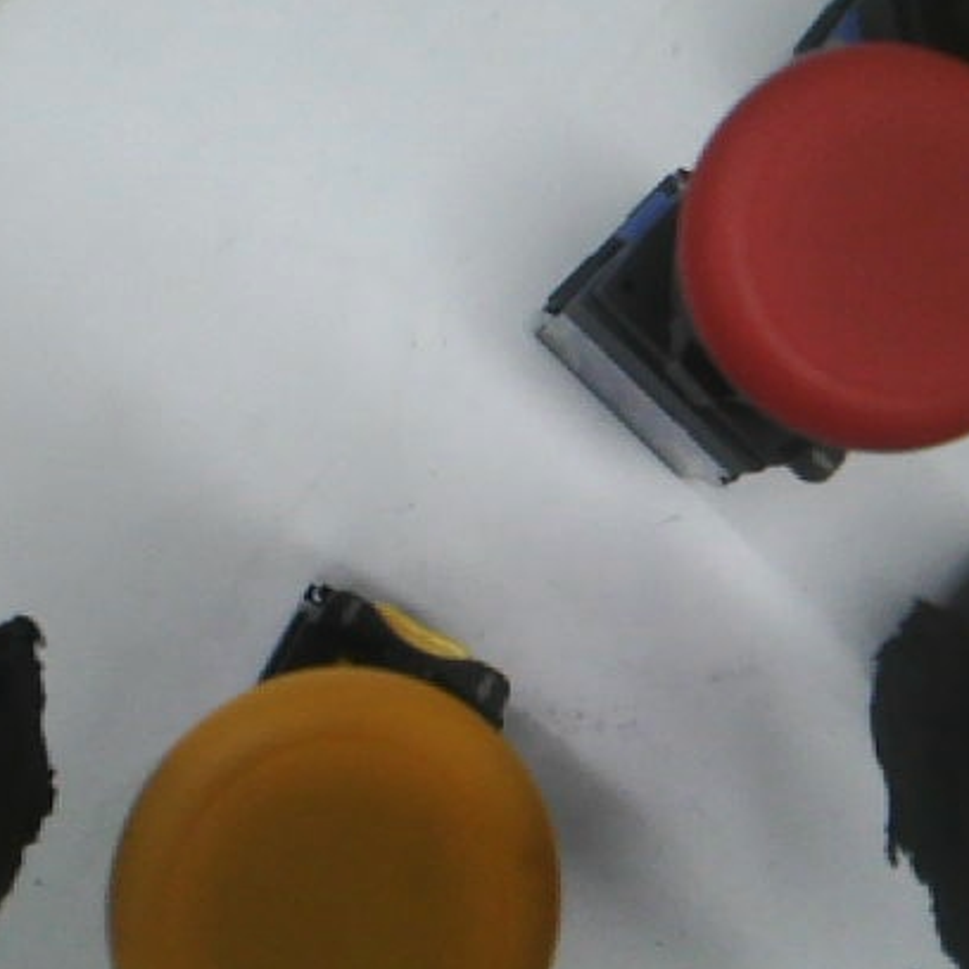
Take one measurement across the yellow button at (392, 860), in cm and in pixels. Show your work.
Real span ≈ 3.7 cm
Opposite edges: (117, 860), (556, 860)
Apparent span = 556 − 117 = 439 px
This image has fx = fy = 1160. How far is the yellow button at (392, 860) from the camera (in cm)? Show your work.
Distance = focal length × real span ÷ apparent span = 1160 × 3.7 ÷ 439 = 9.8 cm
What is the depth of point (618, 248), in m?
0.155
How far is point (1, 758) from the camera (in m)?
0.094
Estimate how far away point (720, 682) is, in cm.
17.9
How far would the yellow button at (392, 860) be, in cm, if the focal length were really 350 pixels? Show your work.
Distance = focal length × real span ÷ apparent span = 350 × 3.7 ÷ 439 = 2.9 cm
